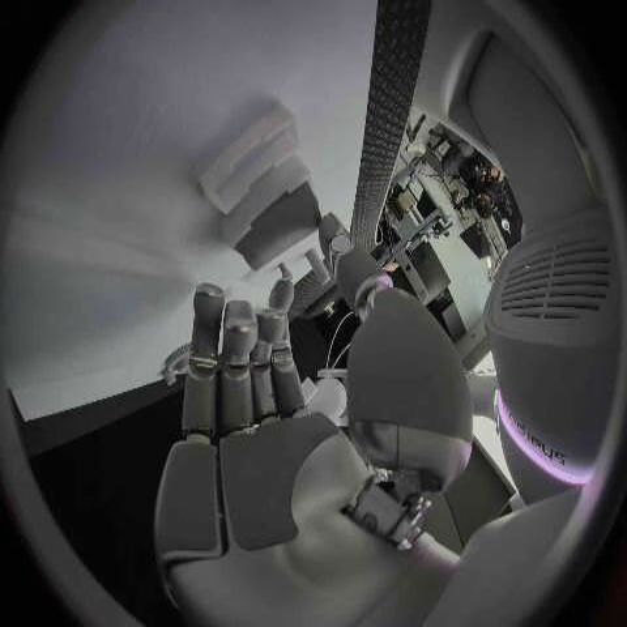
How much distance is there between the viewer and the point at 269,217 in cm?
10.9

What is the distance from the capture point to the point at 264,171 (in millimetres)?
89

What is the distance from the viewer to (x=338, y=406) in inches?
13.73

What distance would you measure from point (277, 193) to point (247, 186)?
2.1 centimetres

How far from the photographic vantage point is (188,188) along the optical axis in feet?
0.237

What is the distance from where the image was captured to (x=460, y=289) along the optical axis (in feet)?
8.122

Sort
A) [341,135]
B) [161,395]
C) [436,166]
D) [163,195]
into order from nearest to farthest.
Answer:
[163,195]
[341,135]
[161,395]
[436,166]

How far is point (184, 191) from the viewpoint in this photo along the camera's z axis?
7.1 cm

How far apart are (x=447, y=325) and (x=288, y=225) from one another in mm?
3697

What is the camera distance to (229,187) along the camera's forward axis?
0.083 metres

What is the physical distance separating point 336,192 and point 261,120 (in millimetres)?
117

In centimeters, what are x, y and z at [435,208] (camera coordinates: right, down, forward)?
(88.7, -58.9, 96.2)

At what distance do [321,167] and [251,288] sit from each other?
0.481 feet

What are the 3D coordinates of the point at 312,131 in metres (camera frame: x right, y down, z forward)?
(0.002, -0.096, 0.092)

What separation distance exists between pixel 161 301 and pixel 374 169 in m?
0.254

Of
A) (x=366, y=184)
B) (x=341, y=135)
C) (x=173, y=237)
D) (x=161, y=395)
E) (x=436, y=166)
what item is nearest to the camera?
(x=173, y=237)

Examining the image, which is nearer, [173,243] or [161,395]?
[173,243]

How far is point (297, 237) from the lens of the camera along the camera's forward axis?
12.2 centimetres

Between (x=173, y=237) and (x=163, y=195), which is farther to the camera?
(x=173, y=237)

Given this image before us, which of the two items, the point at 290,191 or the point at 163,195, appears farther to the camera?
the point at 290,191

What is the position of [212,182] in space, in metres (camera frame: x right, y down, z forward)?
(-0.051, -0.055, 0.074)

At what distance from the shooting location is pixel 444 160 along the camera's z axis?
1397mm

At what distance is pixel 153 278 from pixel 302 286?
318mm
